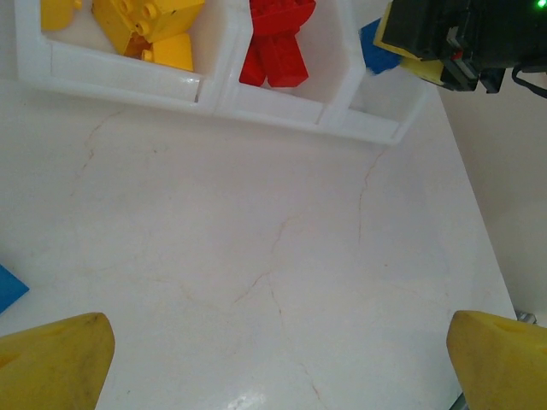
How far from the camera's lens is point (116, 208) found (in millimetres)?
228

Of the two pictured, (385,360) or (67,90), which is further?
(385,360)

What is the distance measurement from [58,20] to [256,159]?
174 mm

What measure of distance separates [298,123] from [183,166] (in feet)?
0.363

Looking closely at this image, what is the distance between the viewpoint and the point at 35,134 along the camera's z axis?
209 millimetres

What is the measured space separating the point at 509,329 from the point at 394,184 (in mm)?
368

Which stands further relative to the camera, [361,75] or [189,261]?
[361,75]

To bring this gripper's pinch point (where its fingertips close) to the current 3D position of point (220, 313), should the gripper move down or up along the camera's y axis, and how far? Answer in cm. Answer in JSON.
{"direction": "down", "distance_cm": 4.7}

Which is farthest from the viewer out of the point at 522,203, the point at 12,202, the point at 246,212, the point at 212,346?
the point at 522,203

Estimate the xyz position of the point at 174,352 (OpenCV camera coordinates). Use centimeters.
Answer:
(-6.8, 10.1, 22.8)

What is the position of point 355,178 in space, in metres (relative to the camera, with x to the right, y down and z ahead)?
(0.094, -0.029, 0.384)

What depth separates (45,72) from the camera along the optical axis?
18.9 centimetres

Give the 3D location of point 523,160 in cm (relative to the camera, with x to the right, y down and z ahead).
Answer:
(41.5, -7.4, 55.3)

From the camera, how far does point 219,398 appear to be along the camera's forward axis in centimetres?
23.8

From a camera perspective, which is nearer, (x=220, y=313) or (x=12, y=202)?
(x=12, y=202)

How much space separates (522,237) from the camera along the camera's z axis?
0.576m

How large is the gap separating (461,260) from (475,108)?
0.288m

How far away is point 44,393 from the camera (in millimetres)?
69

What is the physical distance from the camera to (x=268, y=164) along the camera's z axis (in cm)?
31.5

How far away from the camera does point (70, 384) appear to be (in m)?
0.077

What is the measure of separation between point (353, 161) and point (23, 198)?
1.022 ft

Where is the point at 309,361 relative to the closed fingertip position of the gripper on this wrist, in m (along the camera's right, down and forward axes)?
(0.030, 0.102, 0.197)

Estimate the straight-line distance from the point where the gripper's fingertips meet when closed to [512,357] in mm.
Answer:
54

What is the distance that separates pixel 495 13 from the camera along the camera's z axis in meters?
0.240

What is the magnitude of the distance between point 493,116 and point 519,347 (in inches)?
24.77

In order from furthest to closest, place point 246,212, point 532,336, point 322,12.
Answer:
point 322,12
point 246,212
point 532,336

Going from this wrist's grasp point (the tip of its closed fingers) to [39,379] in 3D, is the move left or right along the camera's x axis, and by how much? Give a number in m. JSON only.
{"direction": "left", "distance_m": 0.049}
